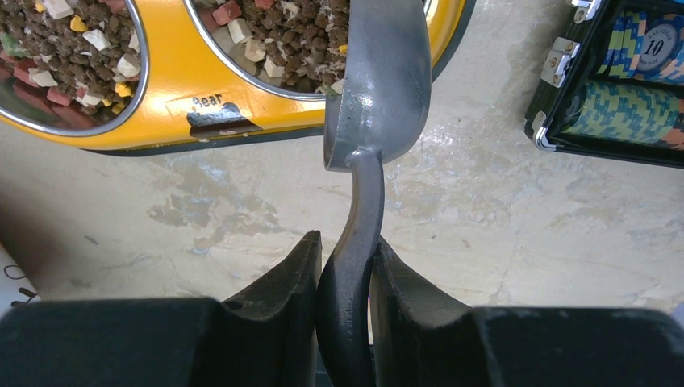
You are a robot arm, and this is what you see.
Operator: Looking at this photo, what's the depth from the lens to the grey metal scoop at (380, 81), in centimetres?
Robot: 12.6 centimetres.
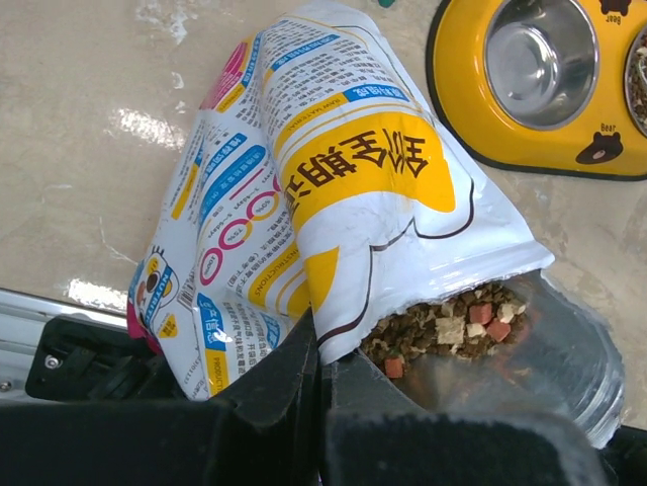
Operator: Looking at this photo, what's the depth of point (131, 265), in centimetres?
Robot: 39.1 centimetres.
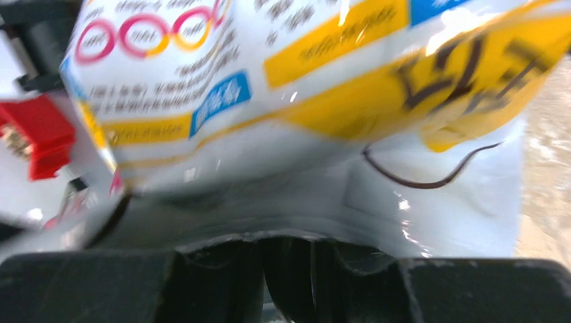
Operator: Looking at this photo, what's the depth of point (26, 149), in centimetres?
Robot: 53.4 centimetres.
